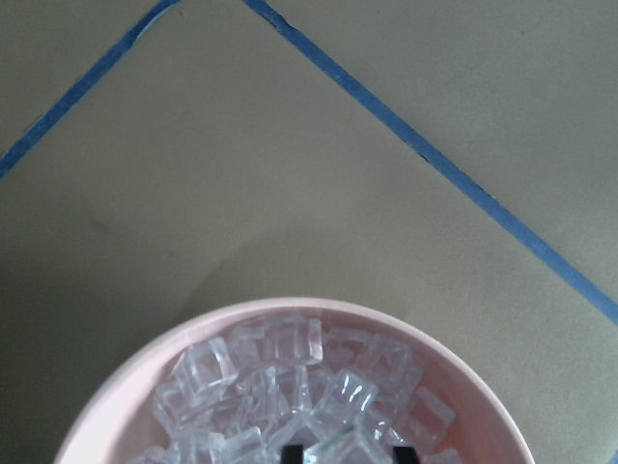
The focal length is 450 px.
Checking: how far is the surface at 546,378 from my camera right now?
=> Approximately 27.6 cm
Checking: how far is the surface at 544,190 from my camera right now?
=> Approximately 28.7 cm
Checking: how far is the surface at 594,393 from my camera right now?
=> Approximately 27.6 cm
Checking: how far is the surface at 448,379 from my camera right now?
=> Approximately 20.1 cm
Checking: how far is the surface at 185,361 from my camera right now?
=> Approximately 21.3 cm
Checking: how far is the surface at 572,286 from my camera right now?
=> Approximately 28.1 cm
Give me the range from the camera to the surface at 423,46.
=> Approximately 29.4 cm
